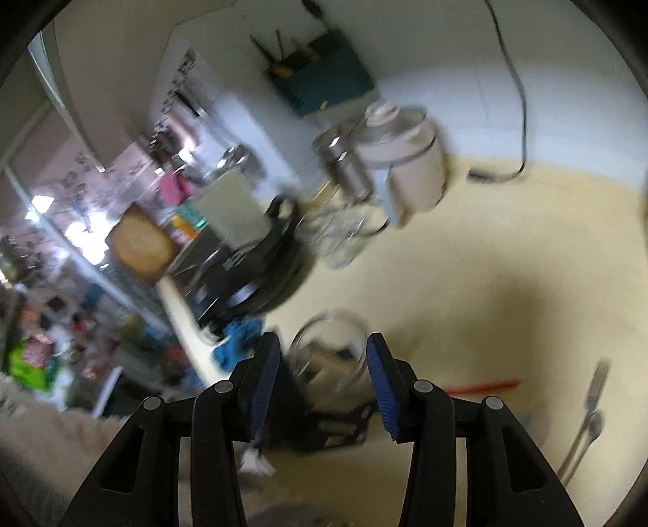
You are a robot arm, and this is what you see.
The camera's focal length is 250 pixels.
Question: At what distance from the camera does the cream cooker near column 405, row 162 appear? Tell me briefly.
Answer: 39.7 centimetres or so.

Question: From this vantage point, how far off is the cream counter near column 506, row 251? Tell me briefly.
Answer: Estimated at 32.7 centimetres.

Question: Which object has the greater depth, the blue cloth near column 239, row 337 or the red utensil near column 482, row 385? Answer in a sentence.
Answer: I'd go with the blue cloth.

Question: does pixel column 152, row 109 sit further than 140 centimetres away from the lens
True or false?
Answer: false

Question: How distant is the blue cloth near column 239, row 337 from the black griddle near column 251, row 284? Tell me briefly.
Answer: approx 11.1 centimetres

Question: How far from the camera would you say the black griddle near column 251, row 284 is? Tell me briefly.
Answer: Roughly 47.3 centimetres from the viewpoint.

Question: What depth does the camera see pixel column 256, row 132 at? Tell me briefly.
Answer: 53.7 centimetres.

